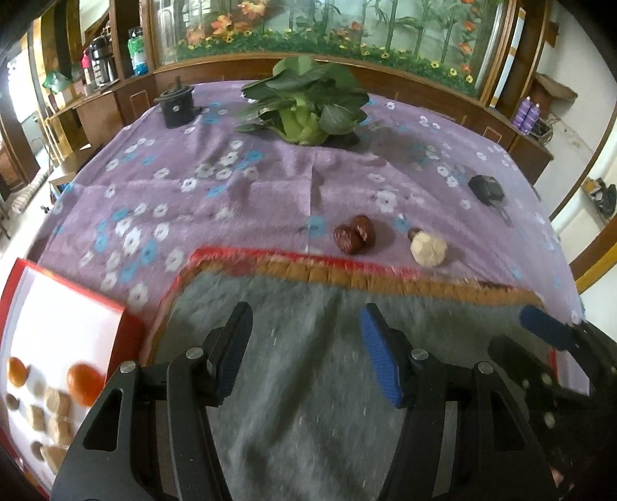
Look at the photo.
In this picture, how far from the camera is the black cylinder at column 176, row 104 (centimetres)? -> Approximately 28.8 cm.
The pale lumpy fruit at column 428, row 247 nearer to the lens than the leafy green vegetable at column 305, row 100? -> Yes
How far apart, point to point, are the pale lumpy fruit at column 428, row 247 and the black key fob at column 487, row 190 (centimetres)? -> Roughly 18.6 cm.
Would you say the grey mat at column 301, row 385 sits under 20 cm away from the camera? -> Yes
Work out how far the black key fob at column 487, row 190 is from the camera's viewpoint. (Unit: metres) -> It's 0.253 m away.
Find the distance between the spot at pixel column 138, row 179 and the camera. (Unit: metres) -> It's 0.239 m away.
